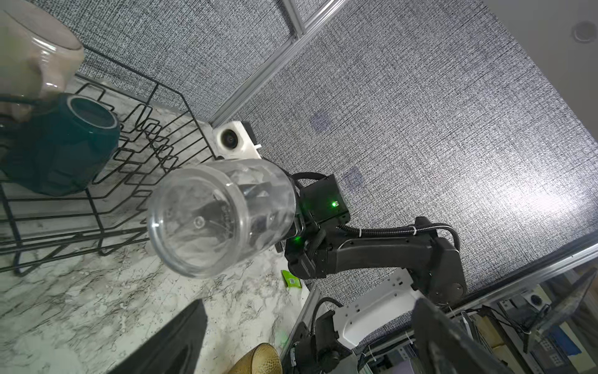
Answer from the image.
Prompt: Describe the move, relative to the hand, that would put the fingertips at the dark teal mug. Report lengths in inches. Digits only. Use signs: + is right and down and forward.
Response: (-10.9, -0.9, 6.9)

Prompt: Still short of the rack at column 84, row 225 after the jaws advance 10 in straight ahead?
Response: nope

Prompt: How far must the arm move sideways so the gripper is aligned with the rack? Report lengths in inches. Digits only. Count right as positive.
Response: -12.6

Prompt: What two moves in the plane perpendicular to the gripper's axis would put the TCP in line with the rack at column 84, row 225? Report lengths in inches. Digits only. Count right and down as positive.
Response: (-12.6, 3.5)

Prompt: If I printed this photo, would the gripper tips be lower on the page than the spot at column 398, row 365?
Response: nope

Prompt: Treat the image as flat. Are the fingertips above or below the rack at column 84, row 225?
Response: below

